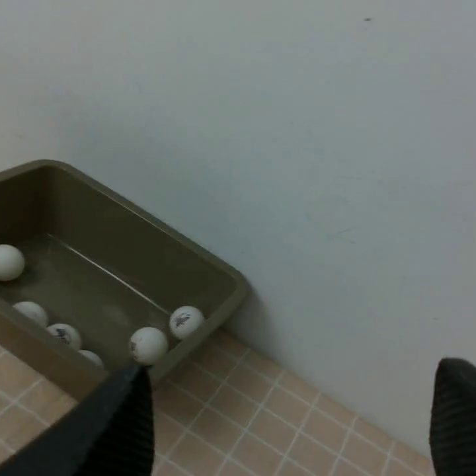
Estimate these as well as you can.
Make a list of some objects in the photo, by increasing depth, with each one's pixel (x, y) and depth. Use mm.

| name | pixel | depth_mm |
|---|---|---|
| white ball | [65, 333] | 593 |
| white ball | [31, 309] | 609 |
| white ball | [147, 345] | 620 |
| white ball | [185, 320] | 666 |

